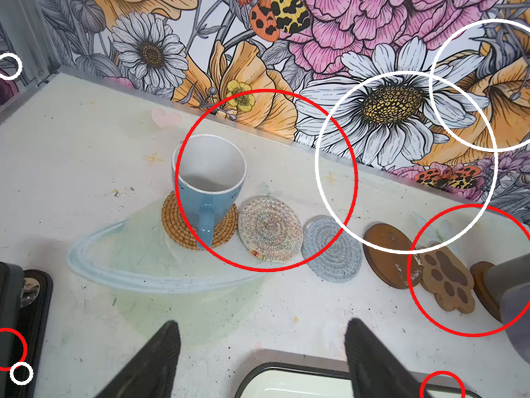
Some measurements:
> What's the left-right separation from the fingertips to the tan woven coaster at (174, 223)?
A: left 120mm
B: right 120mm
A
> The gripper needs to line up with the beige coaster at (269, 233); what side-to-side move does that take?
Right 12mm
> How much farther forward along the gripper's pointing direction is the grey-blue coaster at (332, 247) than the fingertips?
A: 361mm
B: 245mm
B
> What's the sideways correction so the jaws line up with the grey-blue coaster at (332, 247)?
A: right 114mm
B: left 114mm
A
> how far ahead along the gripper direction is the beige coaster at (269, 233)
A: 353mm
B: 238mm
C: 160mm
B
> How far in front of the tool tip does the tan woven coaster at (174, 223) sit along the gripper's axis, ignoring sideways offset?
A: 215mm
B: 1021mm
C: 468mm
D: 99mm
A
